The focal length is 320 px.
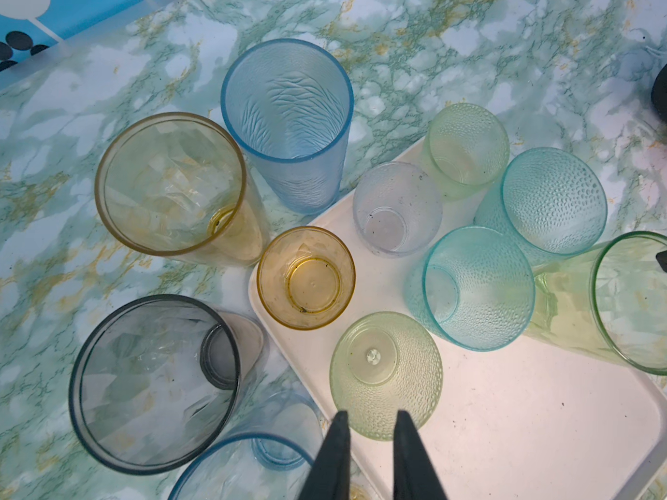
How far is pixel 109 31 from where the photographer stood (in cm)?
38.0

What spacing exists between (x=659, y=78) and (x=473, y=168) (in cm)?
29.9

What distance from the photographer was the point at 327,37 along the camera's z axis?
37.6cm

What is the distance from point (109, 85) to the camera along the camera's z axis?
0.367 meters

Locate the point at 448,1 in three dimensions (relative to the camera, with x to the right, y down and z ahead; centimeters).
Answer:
(14.4, -29.1, 38.4)

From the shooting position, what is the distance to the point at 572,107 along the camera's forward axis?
1.171 ft

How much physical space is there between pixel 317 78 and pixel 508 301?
0.662ft

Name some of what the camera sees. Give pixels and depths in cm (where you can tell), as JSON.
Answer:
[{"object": "tray", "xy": [513, 450], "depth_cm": 29.4}, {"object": "pale blue tumbler", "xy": [287, 118]}]

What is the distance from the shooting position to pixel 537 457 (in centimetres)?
29.3

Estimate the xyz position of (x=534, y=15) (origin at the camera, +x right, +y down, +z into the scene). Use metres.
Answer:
(0.257, -0.280, 0.380)

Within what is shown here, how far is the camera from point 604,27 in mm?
377

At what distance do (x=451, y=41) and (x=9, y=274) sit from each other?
507 mm

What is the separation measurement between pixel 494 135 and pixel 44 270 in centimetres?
42.4

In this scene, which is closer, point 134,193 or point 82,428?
point 82,428

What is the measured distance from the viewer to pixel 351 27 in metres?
0.378

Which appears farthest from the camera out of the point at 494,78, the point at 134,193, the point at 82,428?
the point at 494,78

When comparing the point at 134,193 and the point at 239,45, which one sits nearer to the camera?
the point at 134,193

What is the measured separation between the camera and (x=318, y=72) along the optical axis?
0.234 meters
